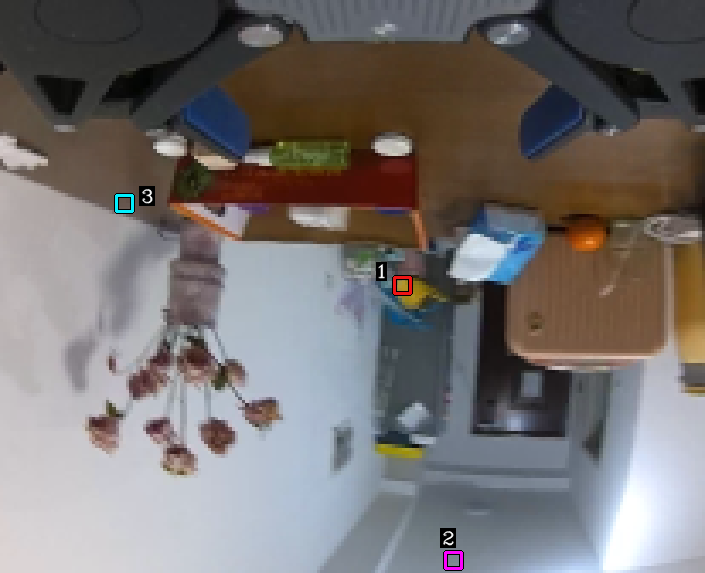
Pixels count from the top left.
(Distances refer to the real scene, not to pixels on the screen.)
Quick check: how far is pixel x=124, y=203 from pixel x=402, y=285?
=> 224.0 centimetres.
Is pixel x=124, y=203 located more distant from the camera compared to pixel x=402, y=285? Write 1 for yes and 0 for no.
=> 0
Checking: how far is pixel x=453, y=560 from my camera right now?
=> 269.8 centimetres.
